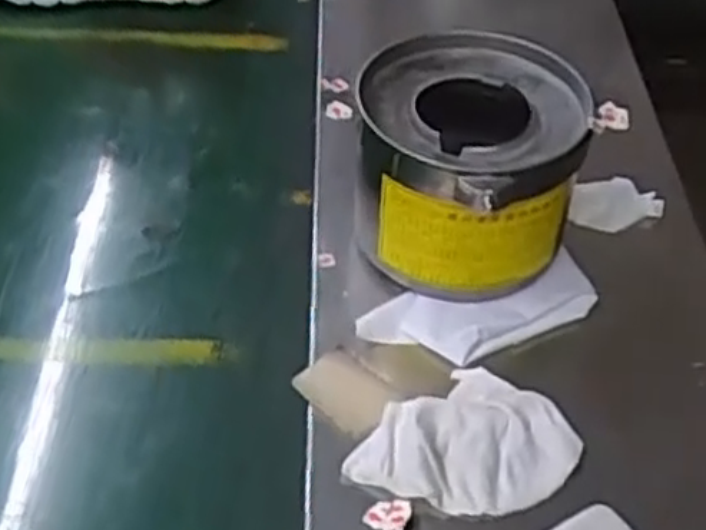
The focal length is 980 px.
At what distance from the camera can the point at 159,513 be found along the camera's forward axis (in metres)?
0.549

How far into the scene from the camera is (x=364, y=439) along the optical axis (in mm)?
538

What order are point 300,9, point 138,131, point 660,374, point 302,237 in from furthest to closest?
1. point 300,9
2. point 138,131
3. point 302,237
4. point 660,374

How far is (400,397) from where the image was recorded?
56.6 cm

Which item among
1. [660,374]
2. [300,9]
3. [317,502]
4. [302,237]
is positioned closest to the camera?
[317,502]

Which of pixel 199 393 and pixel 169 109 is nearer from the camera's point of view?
pixel 199 393

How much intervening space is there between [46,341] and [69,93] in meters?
0.275

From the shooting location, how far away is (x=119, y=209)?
0.707 metres

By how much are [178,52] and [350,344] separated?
38.4cm

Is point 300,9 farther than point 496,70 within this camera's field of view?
Yes

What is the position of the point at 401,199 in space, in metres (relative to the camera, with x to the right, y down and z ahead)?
(0.028, -0.038, 0.569)

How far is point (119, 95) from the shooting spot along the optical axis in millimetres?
815

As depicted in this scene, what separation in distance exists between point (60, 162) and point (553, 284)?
0.396 m

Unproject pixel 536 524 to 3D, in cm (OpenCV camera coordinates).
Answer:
(9.6, 13.5, 51.5)

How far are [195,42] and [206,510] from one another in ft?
1.492

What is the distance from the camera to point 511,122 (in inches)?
25.29

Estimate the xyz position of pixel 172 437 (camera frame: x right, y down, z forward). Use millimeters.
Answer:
(-106, 102, 582)

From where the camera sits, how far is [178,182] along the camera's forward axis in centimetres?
73.8

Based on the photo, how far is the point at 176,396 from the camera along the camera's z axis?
1.970 feet

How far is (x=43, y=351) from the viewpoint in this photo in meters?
0.615

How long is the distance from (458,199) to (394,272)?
0.094 m

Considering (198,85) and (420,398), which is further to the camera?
(198,85)

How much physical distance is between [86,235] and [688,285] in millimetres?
415
